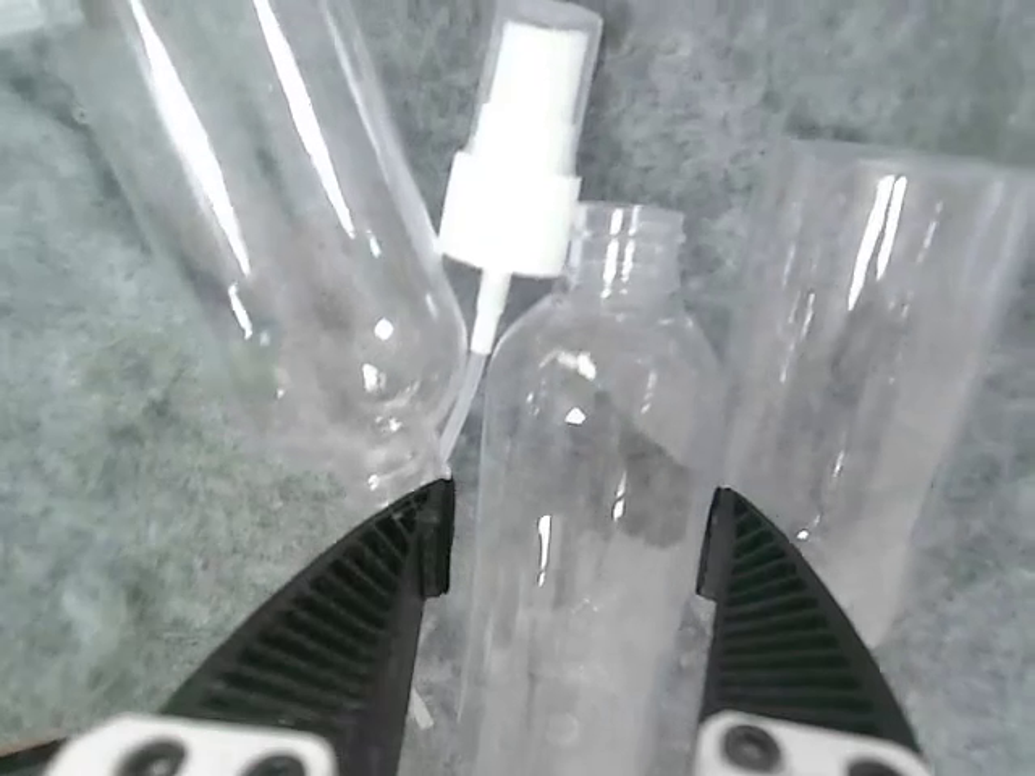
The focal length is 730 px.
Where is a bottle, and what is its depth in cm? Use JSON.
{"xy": [238, 120], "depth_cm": 13.6}
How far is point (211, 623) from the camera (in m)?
0.169
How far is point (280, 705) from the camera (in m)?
0.084
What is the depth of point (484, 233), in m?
0.131
